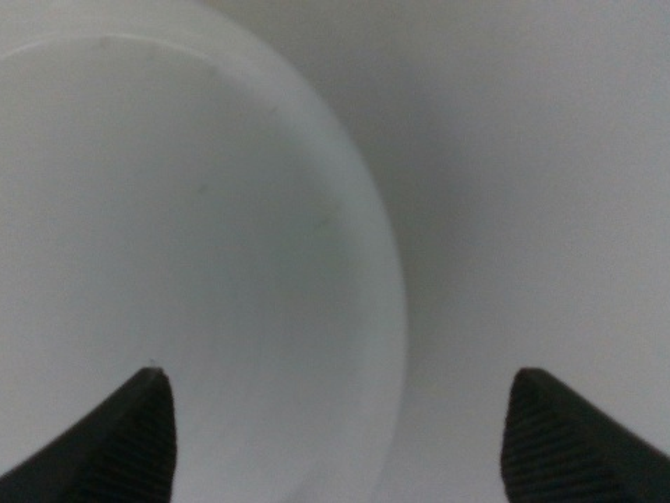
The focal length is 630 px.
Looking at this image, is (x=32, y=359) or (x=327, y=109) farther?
(x=32, y=359)

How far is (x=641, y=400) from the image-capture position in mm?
169

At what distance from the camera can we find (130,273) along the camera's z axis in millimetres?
180

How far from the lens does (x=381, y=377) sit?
0.561 ft

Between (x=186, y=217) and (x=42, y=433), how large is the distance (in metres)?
0.080

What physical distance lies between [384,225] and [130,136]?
76mm

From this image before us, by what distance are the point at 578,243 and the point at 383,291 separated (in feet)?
0.170

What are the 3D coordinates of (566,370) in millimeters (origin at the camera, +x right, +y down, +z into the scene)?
(61, 31, 170)

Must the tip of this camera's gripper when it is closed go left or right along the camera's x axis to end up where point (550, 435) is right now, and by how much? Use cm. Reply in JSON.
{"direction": "right", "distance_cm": 3.3}

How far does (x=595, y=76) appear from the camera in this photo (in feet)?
0.541

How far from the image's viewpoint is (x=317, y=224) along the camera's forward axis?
0.564 feet

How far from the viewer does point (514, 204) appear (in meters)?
0.169

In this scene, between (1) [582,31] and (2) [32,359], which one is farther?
(2) [32,359]

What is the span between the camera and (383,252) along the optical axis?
0.166m

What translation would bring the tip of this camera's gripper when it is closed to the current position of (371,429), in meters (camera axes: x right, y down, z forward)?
(0.009, 0.017, 0.054)

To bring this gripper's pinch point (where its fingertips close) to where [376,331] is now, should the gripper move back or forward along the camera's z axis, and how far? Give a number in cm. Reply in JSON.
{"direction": "forward", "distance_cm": 5.0}

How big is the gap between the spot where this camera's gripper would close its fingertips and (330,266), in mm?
60

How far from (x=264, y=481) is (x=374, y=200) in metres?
0.087

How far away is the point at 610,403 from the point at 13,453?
0.173m

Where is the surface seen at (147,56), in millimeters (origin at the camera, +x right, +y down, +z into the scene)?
(-52, -54, 174)

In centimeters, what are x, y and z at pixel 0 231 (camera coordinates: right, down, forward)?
(-9.9, -0.6, 18.3)

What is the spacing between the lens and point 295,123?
6.66 inches

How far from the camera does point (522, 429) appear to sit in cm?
11.1

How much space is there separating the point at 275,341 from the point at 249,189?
1.70 inches
